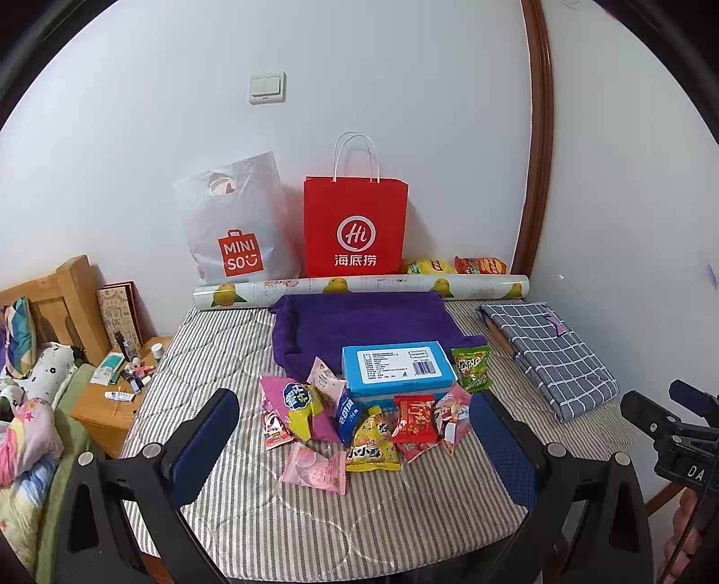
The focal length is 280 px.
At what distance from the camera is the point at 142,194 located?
53.7cm

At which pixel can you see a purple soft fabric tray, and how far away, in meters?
[360,324], 0.557 meters

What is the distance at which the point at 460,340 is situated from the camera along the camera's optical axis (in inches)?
18.59

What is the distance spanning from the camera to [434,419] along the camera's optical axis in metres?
0.33

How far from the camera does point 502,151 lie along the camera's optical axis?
63.0 cm

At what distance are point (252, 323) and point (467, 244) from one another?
0.64 m

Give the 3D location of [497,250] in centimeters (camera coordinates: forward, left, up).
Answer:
(80.1, -46.5, 20.2)

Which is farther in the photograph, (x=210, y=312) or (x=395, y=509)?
(x=210, y=312)

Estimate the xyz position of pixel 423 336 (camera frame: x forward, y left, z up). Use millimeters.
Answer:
(530, -136, -48)

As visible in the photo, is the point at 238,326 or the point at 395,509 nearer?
the point at 395,509

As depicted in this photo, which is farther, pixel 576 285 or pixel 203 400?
pixel 576 285

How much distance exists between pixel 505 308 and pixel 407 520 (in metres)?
0.51

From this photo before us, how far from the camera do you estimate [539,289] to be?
76.0 cm

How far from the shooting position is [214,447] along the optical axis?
0.08 metres

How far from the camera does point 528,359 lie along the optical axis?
431 millimetres

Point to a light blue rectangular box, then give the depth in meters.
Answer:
(396, 369), 0.374 meters

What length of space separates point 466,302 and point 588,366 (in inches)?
13.97

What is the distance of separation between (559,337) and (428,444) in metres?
0.43

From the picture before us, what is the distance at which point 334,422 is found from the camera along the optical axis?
330mm
